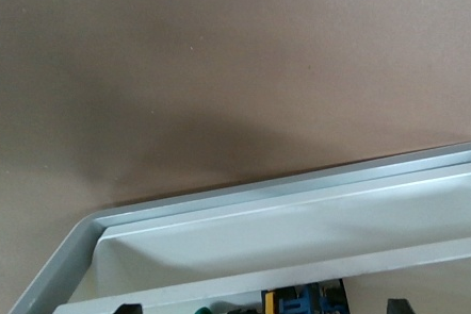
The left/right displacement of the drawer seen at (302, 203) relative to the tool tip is 1.5 cm to the right.
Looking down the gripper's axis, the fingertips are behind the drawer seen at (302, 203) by 9.6 cm.
